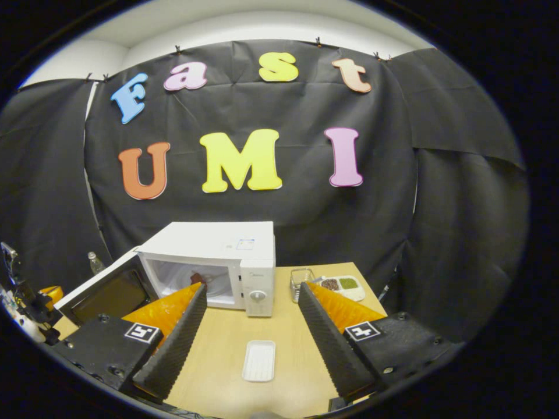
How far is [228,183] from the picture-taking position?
840 mm

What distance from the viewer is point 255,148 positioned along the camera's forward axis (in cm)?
81.6

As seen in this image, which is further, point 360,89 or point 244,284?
point 360,89

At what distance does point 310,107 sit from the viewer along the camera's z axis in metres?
0.775

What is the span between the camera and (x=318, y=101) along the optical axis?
0.763 m

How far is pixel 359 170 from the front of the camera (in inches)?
32.84

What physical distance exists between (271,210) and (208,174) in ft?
1.161

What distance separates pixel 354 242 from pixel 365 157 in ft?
1.617

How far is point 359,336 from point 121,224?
1210 mm

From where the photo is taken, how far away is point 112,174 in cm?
72.5

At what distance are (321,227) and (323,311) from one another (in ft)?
2.701

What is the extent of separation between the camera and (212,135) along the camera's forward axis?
2.518 feet

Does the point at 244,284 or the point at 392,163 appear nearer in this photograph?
the point at 244,284

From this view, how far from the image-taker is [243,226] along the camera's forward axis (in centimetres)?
69.3

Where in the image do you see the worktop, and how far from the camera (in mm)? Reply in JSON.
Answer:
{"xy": [279, 325], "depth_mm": 465}

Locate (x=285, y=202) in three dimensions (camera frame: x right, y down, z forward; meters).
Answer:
(0.027, -0.038, 0.870)

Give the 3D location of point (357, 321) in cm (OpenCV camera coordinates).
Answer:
(4.7, 7.0, 8.1)

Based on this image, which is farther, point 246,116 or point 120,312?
point 246,116
